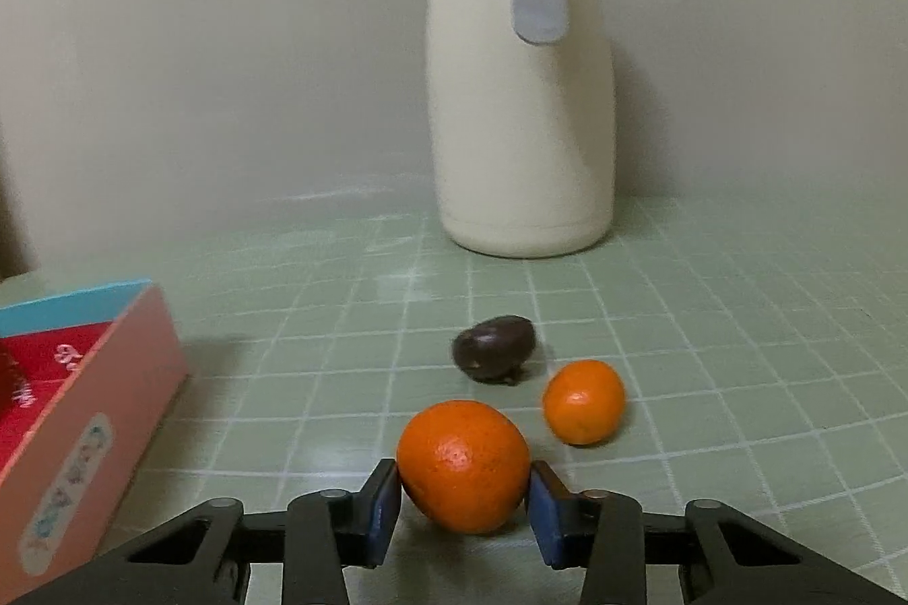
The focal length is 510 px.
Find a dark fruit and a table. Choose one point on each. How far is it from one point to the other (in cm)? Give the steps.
Dark fruit: at (496, 347), depth ≈ 20.9 cm
Table: at (768, 358), depth ≈ 21.9 cm
Difference in the image plane ≈ 13.9 cm
Depth difference = 21.9 - 20.9 = 1.0 cm
Distance = sqrt(difference in the image plane^2 + depth difference^2) = sqrt(13.9^2 + 1.0^2) = 13.9 cm
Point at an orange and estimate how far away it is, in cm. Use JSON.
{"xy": [463, 465], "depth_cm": 12.1}
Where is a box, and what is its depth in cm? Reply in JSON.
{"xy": [81, 425], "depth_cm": 15.2}
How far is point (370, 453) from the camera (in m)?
0.194
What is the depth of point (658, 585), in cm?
12.8
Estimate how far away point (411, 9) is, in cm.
35.8
